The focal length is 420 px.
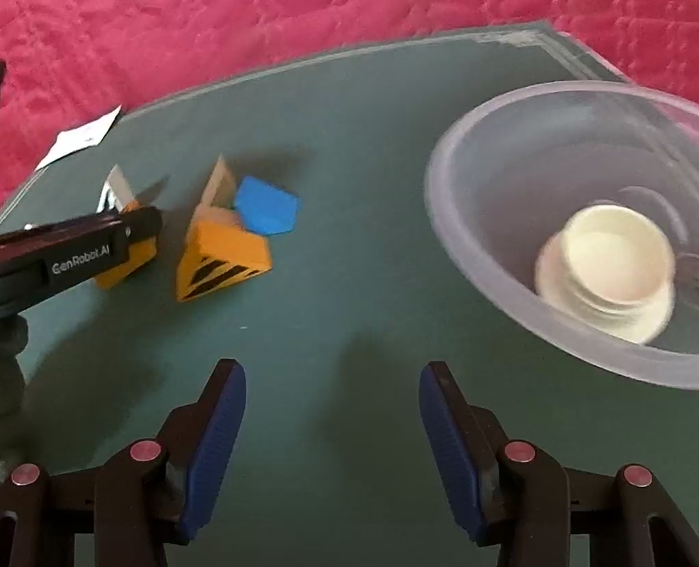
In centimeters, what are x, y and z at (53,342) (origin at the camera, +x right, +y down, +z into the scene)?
(-19.5, 4.2, 22.9)

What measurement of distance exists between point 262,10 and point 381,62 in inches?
7.68

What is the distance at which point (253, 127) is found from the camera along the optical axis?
376mm

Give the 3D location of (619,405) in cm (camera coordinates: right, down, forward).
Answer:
(10.3, 4.8, 13.3)

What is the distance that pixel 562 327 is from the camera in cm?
12.3

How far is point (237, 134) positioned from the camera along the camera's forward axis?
0.37 m

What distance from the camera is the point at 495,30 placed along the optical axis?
0.45 metres

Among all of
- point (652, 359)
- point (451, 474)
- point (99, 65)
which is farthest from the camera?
point (99, 65)

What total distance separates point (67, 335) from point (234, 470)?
0.16 m

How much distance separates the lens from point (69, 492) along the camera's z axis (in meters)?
0.06

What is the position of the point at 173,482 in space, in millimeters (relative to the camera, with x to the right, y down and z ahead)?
(-33, 38, 69)

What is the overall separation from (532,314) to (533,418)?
0.04 meters

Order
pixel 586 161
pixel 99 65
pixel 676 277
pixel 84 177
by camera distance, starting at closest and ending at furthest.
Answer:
pixel 676 277
pixel 586 161
pixel 84 177
pixel 99 65

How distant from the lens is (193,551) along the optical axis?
13.0cm

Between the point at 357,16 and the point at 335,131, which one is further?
the point at 357,16

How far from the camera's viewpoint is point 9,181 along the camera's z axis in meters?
0.67

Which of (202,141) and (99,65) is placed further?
(99,65)

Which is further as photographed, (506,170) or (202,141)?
(202,141)

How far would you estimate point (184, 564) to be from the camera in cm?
12.7

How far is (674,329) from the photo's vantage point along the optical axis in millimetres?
144

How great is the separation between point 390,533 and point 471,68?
1.318 feet

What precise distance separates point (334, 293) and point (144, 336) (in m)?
0.11

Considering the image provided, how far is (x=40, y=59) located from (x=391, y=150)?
25.72 inches
